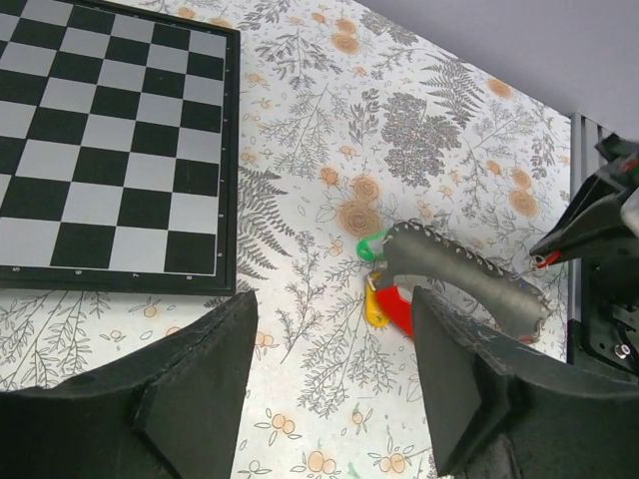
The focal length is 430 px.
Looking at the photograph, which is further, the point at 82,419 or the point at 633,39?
the point at 633,39

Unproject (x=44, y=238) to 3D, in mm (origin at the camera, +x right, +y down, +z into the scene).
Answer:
(-187, -1, 298)

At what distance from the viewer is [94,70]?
1.275 feet

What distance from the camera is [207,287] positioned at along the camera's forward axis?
1.024 ft

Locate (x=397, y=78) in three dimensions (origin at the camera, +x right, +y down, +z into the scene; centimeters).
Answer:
(10.2, -21.0, 55.5)

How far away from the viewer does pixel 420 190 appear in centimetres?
45.7

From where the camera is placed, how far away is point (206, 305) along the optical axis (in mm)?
326

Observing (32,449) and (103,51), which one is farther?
(103,51)

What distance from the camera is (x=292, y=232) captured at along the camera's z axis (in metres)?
0.383

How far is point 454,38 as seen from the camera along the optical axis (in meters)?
0.636

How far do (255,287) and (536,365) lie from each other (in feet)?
0.922

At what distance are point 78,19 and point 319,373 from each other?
397 mm

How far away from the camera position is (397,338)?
0.356 meters

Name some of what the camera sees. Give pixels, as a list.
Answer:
- keyring (464,274)

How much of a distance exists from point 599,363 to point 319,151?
0.348 metres

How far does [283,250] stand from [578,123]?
528 millimetres

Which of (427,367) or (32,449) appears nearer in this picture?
(32,449)

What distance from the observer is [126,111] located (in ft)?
1.229
